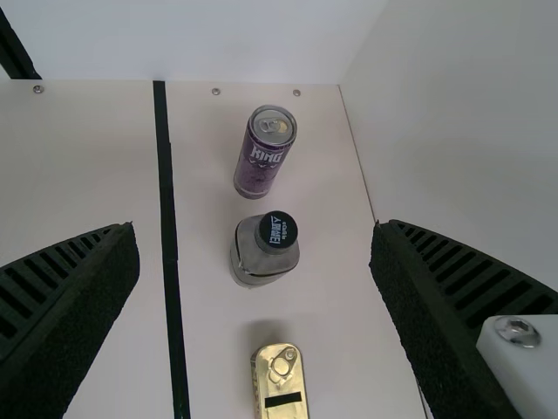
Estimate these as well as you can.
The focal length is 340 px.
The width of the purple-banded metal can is 0.050 meters.
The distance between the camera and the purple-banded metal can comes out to 0.378 meters.
